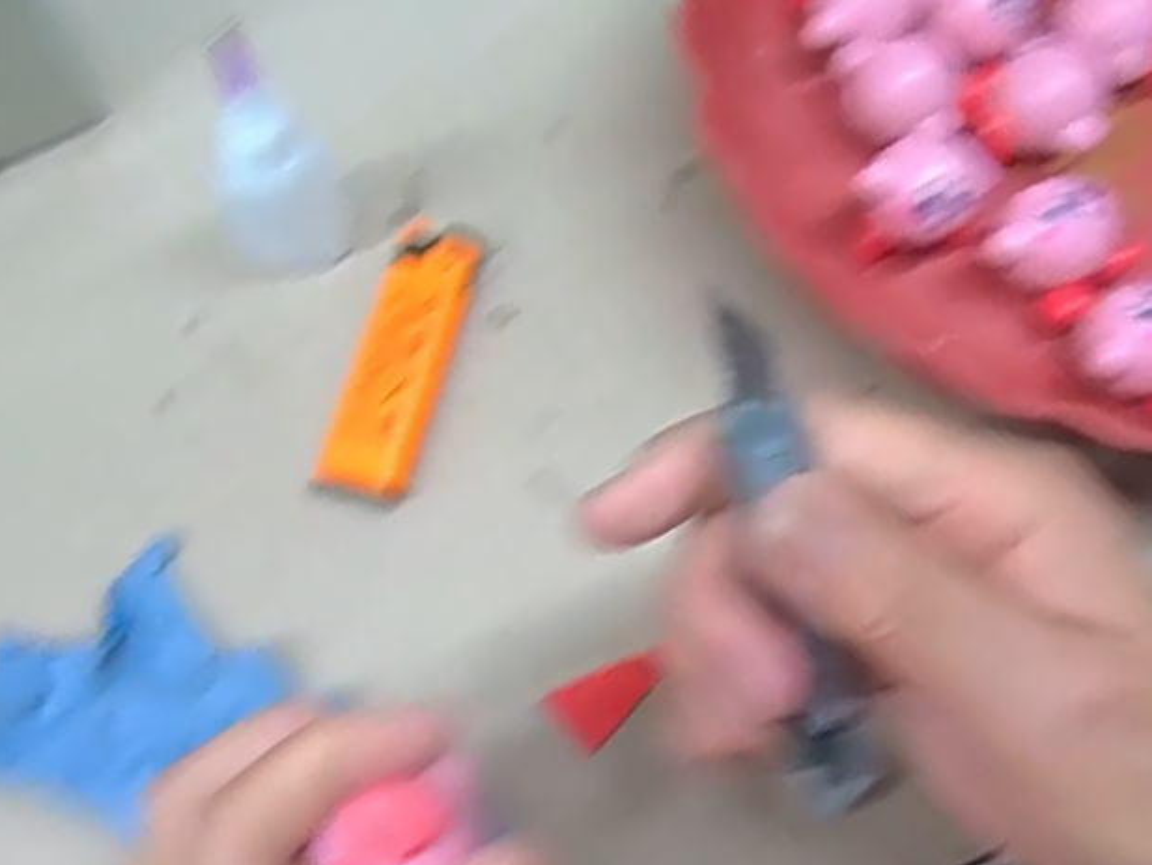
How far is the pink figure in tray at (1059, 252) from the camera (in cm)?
30.7
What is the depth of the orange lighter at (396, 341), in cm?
31.8
